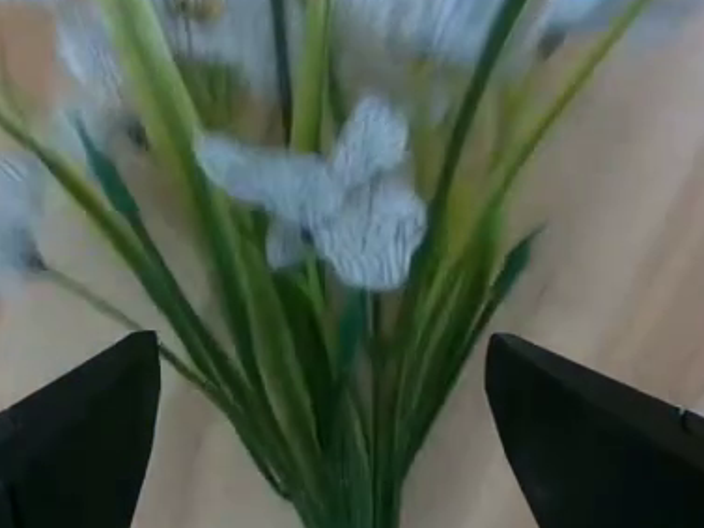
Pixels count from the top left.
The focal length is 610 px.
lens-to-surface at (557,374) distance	91 millimeters
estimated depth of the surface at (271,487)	177 millimeters
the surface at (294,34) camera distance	129 millimeters
